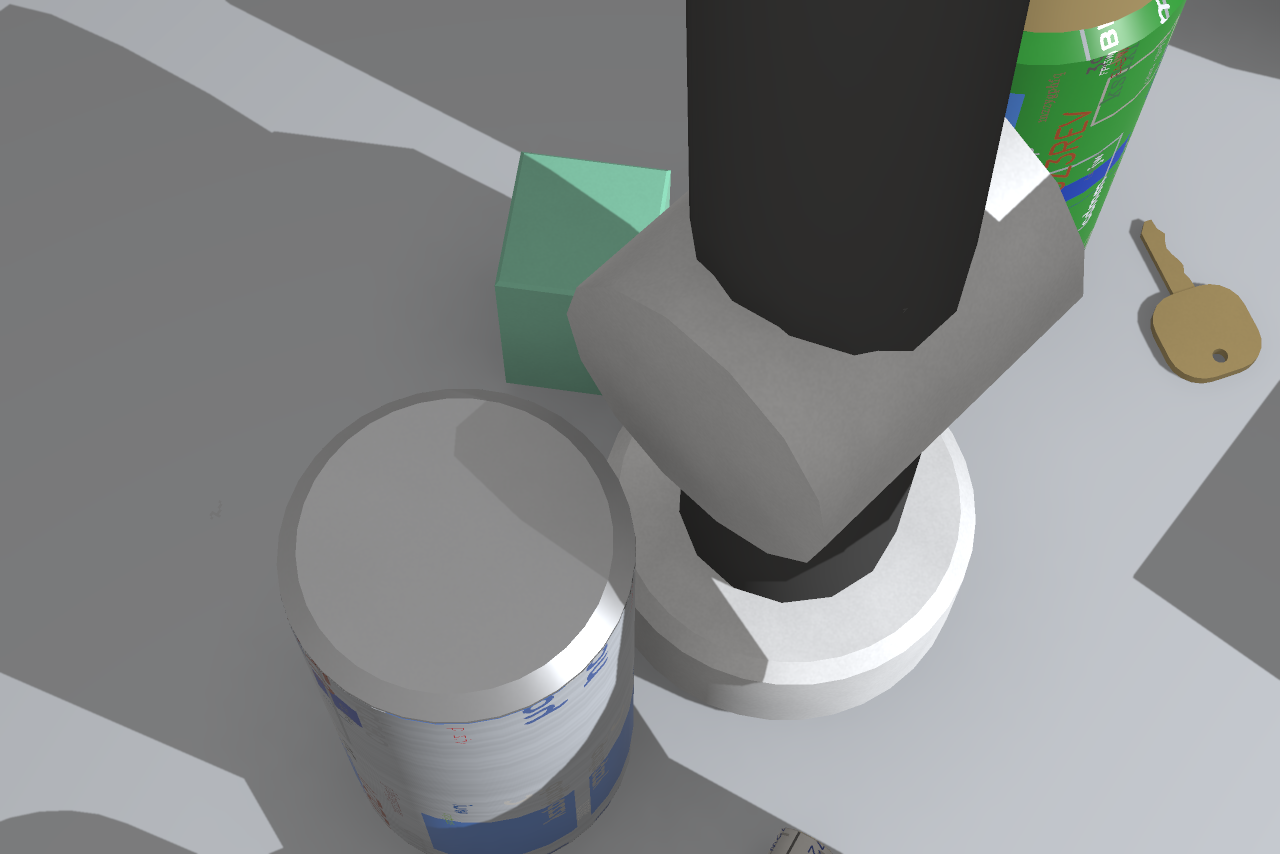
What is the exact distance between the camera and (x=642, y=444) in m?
0.407

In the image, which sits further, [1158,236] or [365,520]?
[1158,236]

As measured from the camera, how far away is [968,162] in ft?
1.036

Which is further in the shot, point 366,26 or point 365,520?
point 366,26

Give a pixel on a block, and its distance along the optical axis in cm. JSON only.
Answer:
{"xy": [561, 253], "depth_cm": 48.0}

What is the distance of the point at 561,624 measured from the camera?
1.211 ft

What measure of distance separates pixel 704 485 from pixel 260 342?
0.176 metres

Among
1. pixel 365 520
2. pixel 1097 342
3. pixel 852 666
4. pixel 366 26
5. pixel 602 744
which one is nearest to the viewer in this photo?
pixel 365 520

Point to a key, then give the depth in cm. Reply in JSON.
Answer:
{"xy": [1198, 321], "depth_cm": 53.1}

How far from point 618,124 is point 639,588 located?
150 millimetres

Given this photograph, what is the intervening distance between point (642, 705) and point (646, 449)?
10.3 centimetres

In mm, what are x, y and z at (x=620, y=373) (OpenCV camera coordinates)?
(-4, -10, 388)

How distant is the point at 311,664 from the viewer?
377 mm

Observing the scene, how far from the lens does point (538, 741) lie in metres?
0.388

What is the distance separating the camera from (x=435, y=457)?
38.3 centimetres

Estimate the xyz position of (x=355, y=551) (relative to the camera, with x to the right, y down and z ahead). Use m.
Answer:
(-0.052, 0.023, 0.375)

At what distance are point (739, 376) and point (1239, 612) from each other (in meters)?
0.207

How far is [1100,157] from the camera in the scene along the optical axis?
18.06 inches

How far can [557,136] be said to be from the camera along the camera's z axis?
0.556 metres
